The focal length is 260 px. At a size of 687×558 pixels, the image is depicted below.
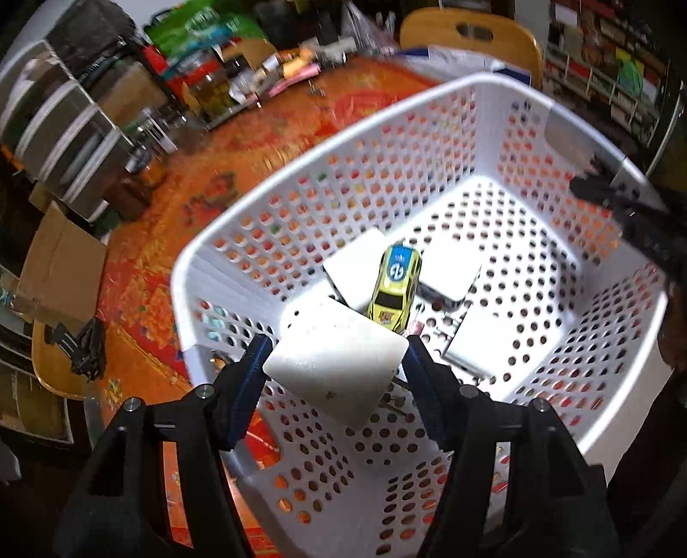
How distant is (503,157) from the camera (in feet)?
0.719

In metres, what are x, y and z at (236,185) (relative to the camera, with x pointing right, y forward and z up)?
(-0.163, 0.393, 0.138)

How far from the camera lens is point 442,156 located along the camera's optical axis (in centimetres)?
23.0

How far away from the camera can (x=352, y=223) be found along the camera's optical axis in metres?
0.242

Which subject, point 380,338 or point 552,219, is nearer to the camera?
point 380,338

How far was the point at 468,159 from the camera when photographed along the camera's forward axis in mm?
246

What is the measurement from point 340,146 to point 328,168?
0.066 ft

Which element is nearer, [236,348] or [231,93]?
[236,348]

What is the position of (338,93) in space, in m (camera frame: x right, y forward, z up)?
(0.004, 0.435, 0.346)

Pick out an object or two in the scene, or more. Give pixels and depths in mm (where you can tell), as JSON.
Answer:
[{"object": "flat white square box", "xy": [335, 361], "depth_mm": 106}, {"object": "yellow toy car", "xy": [393, 286], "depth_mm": 188}, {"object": "black holder", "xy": [82, 348]}, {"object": "white perforated basket", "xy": [430, 107], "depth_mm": 184}]

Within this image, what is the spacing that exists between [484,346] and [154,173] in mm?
674

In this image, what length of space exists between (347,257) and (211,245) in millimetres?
117

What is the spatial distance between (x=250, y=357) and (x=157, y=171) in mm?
600

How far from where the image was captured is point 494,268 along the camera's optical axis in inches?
8.52

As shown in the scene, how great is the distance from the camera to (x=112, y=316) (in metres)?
0.369

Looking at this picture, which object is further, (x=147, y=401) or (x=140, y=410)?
(x=147, y=401)

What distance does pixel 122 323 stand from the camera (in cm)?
35.3

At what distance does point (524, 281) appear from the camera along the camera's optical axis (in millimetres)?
202
